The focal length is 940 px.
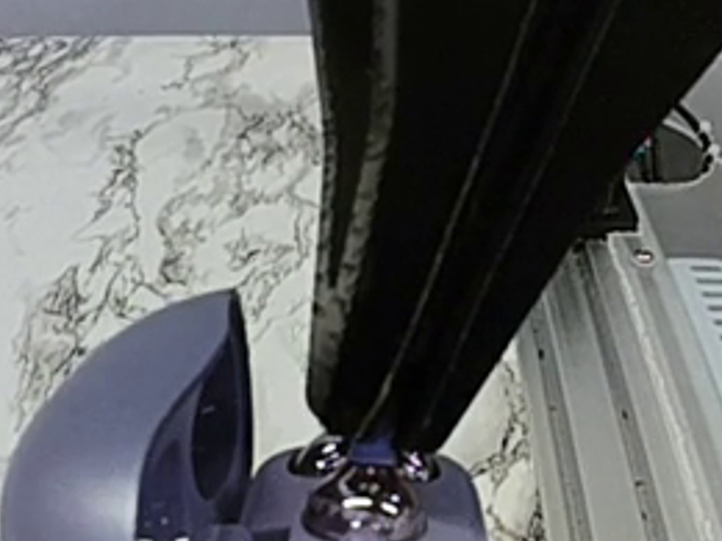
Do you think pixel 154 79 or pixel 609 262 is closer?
pixel 609 262

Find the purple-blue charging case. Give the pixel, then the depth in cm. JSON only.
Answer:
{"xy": [118, 520], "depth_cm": 6.3}

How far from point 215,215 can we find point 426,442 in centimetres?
41.0

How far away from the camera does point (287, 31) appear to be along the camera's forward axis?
0.747 m

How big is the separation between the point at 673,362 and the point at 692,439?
0.049m

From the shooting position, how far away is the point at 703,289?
0.451 meters

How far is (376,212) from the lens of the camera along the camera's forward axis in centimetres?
8.4

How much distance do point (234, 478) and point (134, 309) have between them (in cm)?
34.2

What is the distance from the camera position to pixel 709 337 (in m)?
0.422

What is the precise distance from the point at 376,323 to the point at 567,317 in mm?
360

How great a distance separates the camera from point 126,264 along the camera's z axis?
45.6cm

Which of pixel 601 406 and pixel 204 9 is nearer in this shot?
pixel 601 406

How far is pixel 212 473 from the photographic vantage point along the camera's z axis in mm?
95

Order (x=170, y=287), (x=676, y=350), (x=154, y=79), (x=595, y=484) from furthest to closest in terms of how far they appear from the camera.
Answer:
(x=154, y=79) > (x=170, y=287) > (x=676, y=350) > (x=595, y=484)

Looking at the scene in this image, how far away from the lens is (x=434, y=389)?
93mm

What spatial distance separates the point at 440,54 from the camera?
3.04 inches

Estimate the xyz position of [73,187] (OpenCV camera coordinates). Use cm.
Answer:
(-16.3, -4.6, 51.4)

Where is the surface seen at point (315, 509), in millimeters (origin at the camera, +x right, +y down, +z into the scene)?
(-5, 25, 96)
